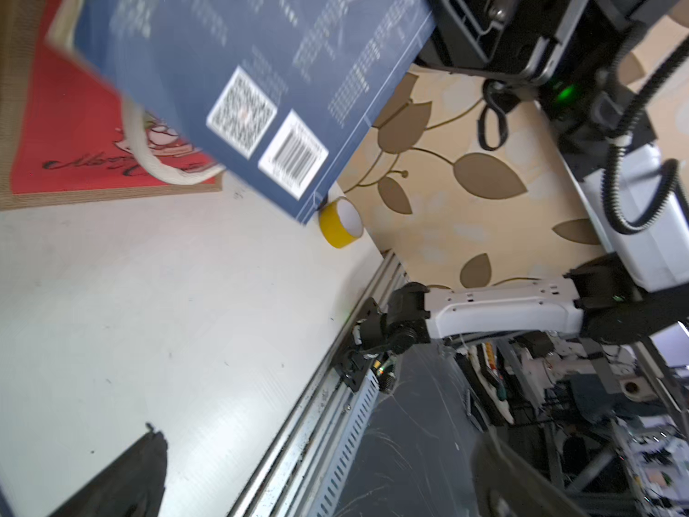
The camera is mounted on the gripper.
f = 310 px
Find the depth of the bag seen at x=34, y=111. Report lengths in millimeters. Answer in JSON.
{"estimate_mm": 221}
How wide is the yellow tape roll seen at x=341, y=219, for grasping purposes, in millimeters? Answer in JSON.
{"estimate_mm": 88}
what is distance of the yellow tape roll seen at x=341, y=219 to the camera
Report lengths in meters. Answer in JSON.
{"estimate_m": 0.599}
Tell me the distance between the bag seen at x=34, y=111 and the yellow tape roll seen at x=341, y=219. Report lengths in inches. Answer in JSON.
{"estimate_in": 17.8}
